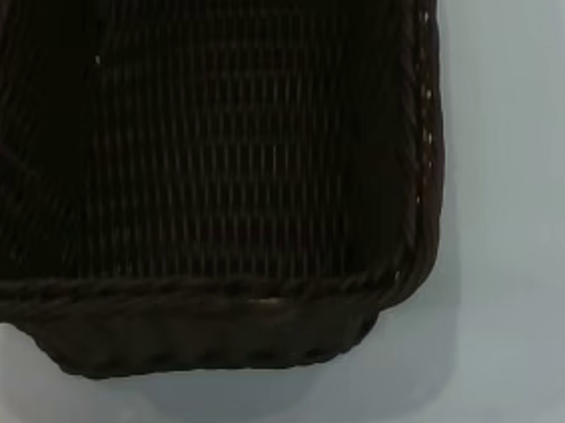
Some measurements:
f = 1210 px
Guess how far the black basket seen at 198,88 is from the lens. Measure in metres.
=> 0.618
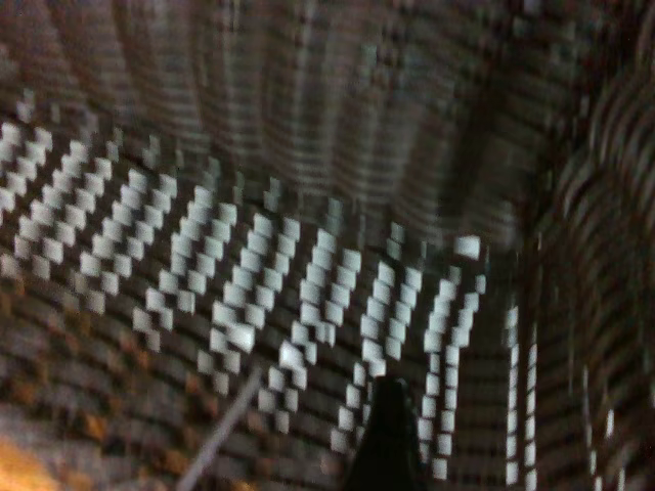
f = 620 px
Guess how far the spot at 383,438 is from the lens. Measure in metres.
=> 0.099
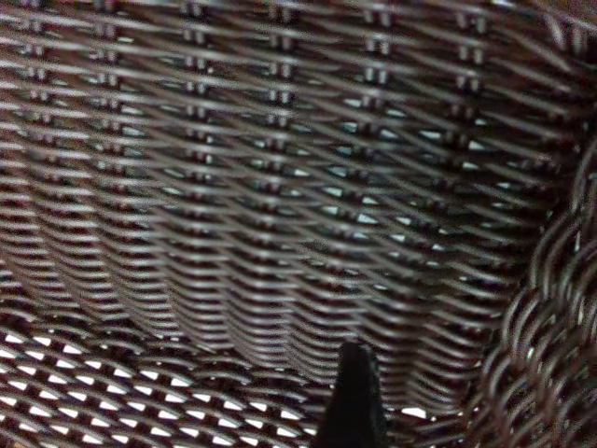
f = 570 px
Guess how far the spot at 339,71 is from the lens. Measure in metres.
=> 0.153
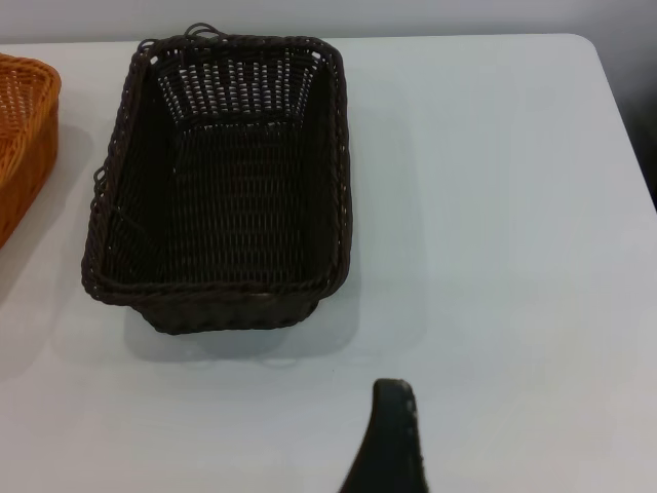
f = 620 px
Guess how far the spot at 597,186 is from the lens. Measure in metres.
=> 0.612
